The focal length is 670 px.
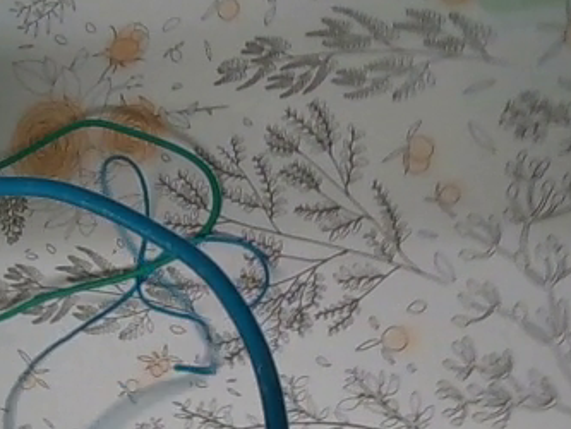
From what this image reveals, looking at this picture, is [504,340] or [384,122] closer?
[504,340]

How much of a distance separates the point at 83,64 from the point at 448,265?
0.587 ft

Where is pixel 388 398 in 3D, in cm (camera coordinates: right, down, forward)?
(3.7, 6.6, 23.6)

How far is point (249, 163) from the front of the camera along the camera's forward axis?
0.267 metres

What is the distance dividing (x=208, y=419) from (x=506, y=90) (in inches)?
6.47

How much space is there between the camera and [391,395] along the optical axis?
9.30 inches

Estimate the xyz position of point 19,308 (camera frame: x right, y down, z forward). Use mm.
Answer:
(-117, 41, 289)

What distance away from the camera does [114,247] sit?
0.916 feet

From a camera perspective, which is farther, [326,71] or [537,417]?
[326,71]

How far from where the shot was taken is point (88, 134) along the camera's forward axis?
11.49 inches

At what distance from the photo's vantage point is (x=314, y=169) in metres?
0.259

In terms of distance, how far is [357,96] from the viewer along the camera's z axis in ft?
0.847

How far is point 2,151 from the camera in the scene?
0.304 metres

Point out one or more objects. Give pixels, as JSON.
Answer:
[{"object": "blue cable", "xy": [239, 316]}]

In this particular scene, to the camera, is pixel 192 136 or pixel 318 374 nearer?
pixel 318 374

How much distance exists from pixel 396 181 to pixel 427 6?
0.066 metres

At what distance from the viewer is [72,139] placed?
0.294 m

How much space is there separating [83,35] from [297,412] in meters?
0.187
